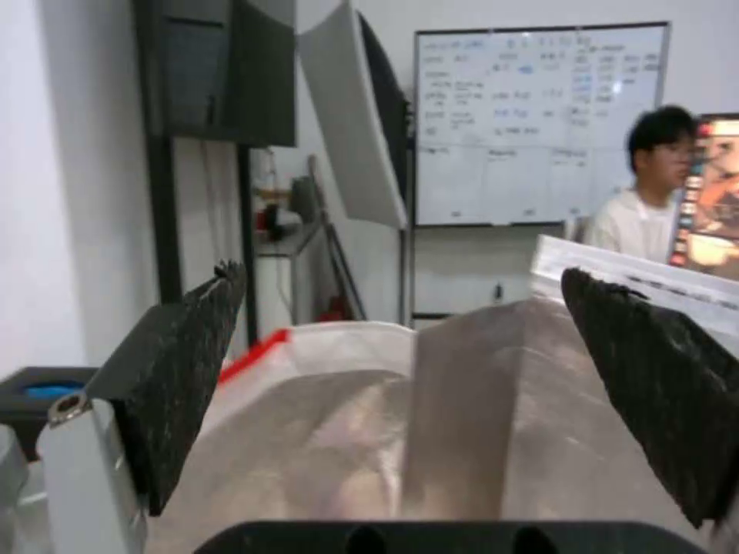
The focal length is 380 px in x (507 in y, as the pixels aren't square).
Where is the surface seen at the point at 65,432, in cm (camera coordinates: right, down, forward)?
(-5.5, 2.1, 6.6)

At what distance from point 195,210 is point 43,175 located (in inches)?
15.71

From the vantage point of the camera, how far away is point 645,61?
2.519m

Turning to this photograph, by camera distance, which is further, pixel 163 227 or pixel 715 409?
pixel 163 227

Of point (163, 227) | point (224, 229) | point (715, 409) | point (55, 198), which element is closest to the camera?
point (715, 409)

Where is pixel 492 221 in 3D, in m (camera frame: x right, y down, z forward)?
(0.862, -0.284, 2.661)

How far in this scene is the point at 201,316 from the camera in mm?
98

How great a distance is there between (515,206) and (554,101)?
0.590 metres

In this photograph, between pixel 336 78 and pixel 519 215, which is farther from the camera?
pixel 519 215

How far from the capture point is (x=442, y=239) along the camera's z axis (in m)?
2.858

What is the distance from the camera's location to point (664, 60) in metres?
2.516

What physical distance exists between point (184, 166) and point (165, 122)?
0.236 m

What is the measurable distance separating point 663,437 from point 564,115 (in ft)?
9.580

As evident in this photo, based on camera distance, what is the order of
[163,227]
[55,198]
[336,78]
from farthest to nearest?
[336,78], [163,227], [55,198]

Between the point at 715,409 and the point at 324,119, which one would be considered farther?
the point at 324,119

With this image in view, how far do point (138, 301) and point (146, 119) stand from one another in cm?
30.5

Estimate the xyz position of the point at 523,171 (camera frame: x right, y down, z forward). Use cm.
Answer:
(106.9, -54.1, 262.4)

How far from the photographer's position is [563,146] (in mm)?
2606

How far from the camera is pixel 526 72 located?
2511 millimetres

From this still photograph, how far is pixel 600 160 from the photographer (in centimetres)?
263.6

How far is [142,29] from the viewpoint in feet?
2.231

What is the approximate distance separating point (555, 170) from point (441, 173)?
812mm

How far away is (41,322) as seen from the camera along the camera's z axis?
68.4 cm
